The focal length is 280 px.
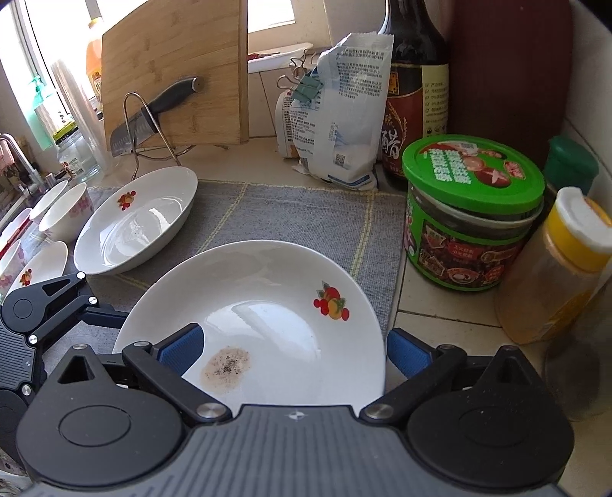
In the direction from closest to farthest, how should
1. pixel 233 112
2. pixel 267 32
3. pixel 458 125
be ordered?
pixel 458 125
pixel 233 112
pixel 267 32

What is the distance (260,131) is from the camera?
0.405 m

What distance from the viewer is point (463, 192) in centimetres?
13.1

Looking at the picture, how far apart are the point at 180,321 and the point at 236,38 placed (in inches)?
11.14

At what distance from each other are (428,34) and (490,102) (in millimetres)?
73

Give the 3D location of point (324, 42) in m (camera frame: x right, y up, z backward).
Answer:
(0.043, 0.339, -0.342)

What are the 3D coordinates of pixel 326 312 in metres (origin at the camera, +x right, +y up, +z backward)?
(0.019, -0.032, -0.179)

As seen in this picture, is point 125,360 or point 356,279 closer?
point 125,360

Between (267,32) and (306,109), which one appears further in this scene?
(267,32)

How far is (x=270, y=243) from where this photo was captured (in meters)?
0.196

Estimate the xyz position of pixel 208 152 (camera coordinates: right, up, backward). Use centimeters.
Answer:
(-14.0, 17.3, -41.4)

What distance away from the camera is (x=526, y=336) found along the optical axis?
5.37 inches

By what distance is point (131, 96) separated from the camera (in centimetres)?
33.6

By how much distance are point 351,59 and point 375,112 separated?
0.050 metres

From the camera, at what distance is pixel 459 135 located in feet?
0.597

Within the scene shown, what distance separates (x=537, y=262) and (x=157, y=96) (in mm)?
418

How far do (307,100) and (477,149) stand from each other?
164 mm

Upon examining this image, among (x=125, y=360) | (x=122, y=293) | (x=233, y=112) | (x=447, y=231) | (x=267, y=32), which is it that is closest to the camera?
(x=125, y=360)

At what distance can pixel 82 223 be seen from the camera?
337 mm

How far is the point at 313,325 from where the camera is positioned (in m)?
0.183

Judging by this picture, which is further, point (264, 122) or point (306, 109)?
point (264, 122)

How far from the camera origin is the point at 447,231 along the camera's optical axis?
0.492 ft

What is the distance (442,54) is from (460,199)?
0.134m
